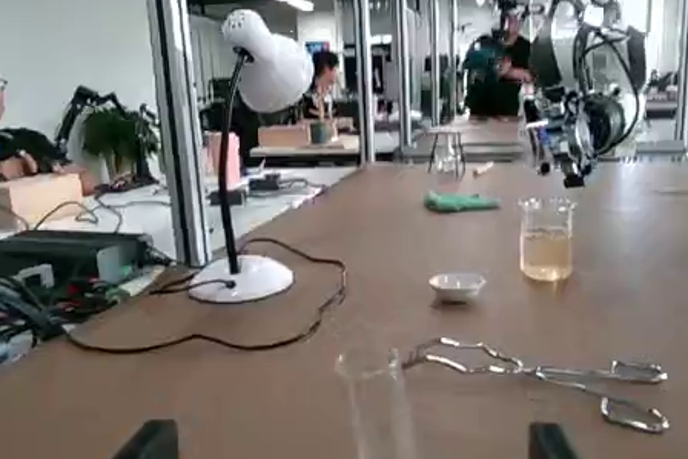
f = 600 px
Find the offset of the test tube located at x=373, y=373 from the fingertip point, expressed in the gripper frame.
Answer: Right by 0.1 inches / up by 0.2 inches / forward by 1.0 inches.
